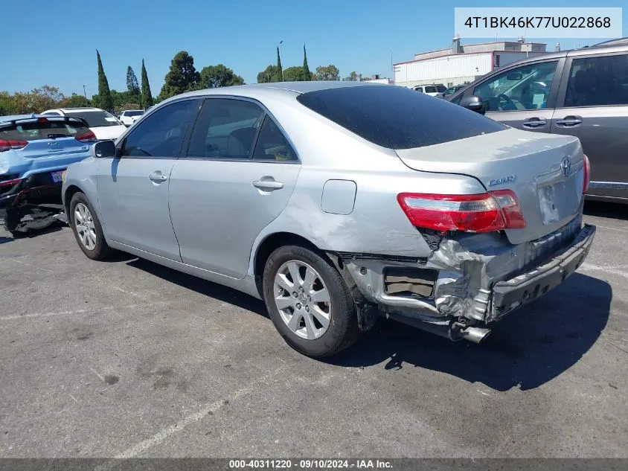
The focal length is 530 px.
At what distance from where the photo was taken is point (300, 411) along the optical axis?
284 cm

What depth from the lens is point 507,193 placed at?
2646 mm

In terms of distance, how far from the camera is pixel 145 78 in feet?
204

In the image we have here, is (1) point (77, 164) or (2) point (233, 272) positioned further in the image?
(1) point (77, 164)

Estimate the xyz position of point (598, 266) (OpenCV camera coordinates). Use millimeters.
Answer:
(2493, 274, 4654)

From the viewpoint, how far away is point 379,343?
11.6 ft

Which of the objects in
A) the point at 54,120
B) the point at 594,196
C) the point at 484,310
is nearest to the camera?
the point at 484,310

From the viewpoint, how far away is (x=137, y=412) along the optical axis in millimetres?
2885

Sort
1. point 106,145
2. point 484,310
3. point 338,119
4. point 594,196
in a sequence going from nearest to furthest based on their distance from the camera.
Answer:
point 484,310, point 338,119, point 106,145, point 594,196

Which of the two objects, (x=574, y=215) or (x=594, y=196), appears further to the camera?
(x=594, y=196)

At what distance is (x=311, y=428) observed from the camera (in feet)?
8.84

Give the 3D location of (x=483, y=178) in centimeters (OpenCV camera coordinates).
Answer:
(83, -28, 259)

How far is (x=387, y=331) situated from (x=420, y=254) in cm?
118

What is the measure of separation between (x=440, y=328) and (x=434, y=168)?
2.71 ft

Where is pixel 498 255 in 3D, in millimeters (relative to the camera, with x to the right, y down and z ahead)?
(909, 99, 2624)

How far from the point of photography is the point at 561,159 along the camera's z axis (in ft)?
10.0

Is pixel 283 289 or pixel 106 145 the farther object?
pixel 106 145

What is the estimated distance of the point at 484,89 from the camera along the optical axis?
22.3 ft

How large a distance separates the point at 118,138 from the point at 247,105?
1.75 meters

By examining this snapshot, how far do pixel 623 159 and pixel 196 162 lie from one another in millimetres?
4400

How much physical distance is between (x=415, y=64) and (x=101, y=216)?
181ft

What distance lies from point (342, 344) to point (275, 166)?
3.81 feet

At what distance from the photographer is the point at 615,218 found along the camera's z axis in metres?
6.08
